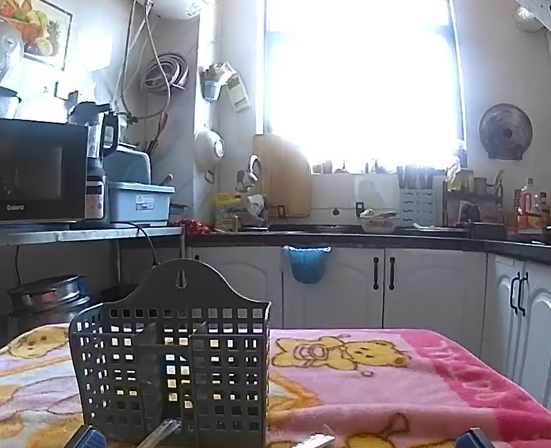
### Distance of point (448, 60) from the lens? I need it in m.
Its depth is about 2.208 meters.

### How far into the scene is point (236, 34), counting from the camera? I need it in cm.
Roughly 243.7 centimeters.

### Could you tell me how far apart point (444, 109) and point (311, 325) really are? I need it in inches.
Around 56.5 inches, point to point.

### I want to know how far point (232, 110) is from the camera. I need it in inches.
Approximately 94.5 inches.

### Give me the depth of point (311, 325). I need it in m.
Maybe 1.683 meters.

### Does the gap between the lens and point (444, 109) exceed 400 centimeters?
No.

